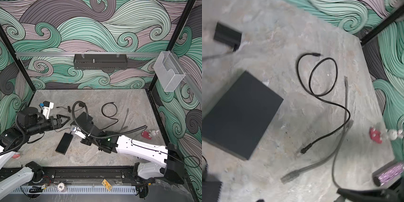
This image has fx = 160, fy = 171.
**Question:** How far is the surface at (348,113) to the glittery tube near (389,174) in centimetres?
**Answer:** 27.4

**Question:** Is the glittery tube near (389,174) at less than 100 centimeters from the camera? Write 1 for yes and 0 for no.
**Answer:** 1

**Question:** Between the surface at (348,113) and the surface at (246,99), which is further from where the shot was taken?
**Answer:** surface at (348,113)

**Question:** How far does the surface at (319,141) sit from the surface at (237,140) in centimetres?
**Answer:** 22.2

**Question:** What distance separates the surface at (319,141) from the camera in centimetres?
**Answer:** 47.3

